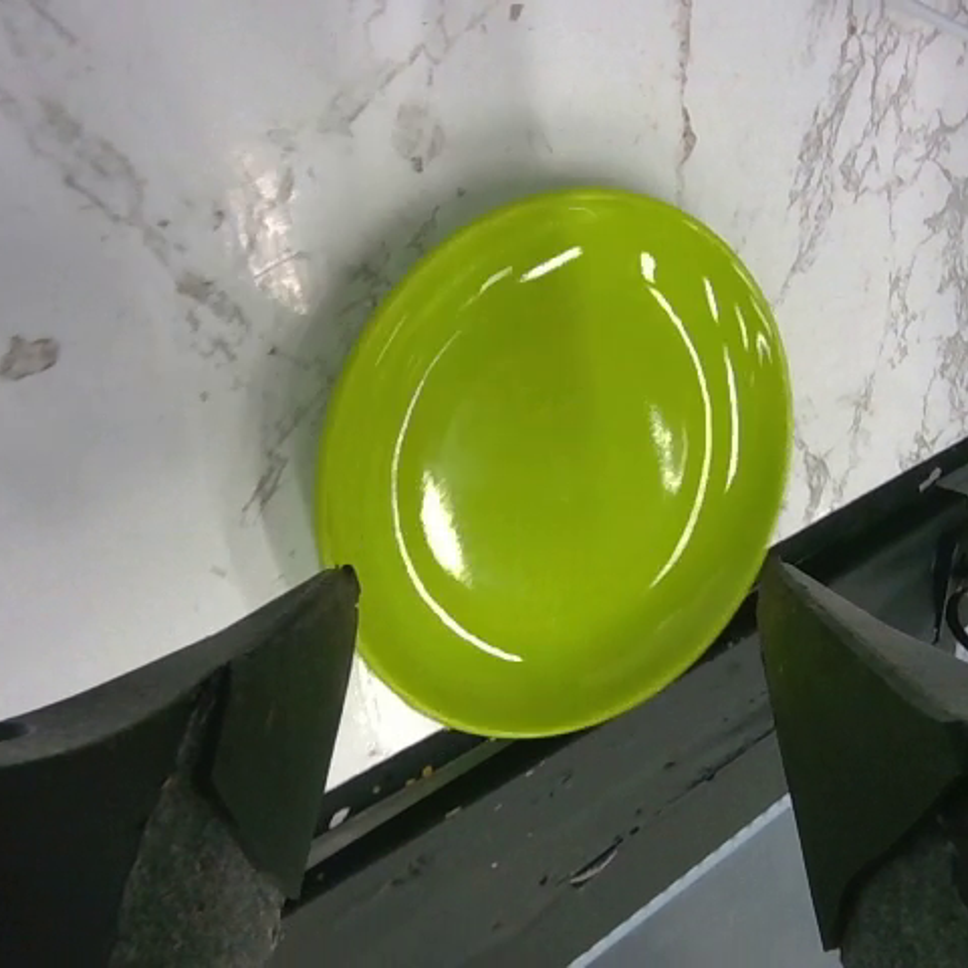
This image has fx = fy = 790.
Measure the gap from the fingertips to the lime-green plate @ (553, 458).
0.081 metres
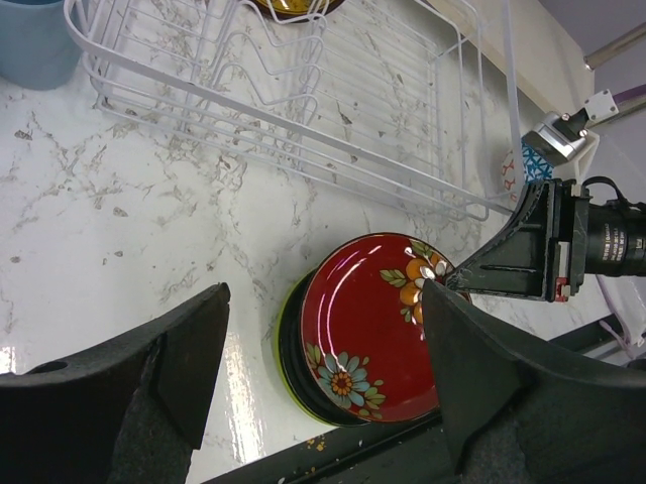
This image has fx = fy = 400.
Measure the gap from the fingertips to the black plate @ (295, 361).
0.198 metres
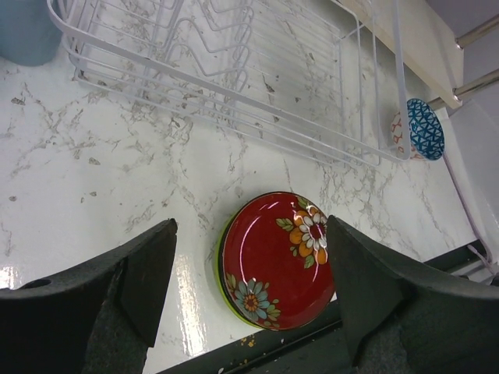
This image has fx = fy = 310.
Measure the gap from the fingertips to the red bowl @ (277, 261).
0.228 metres
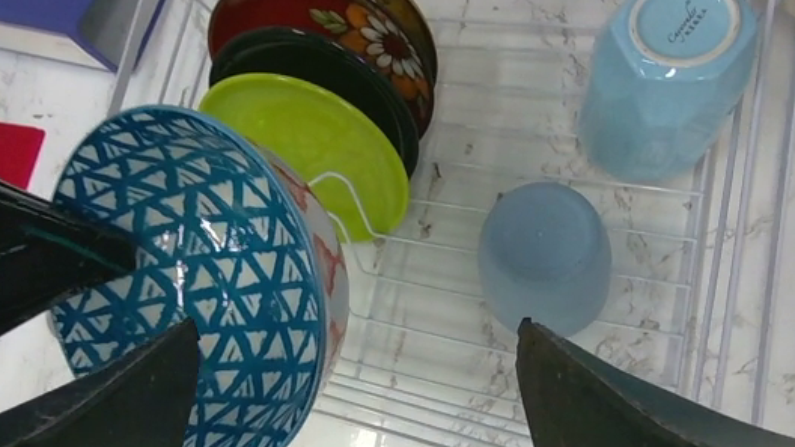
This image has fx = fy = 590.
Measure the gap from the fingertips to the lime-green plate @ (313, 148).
0.234 metres
